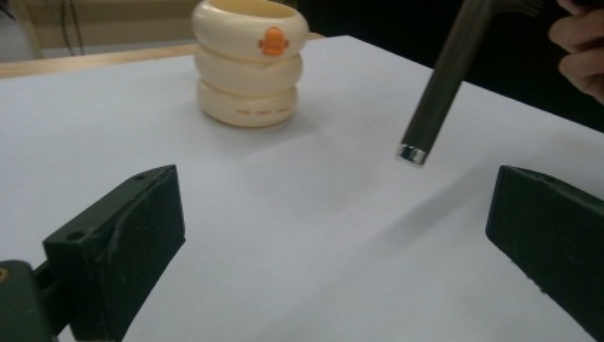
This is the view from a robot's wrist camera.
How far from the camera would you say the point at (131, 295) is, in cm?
Roughly 6.6 cm from the viewpoint.

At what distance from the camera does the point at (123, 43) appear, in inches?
Estimated at 54.0 in.

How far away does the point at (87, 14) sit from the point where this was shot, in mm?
Somewhere near 1238 mm.

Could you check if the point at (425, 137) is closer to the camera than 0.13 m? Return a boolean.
False

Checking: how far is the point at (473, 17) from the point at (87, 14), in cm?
approx 153.4 cm

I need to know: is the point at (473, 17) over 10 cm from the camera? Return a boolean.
True

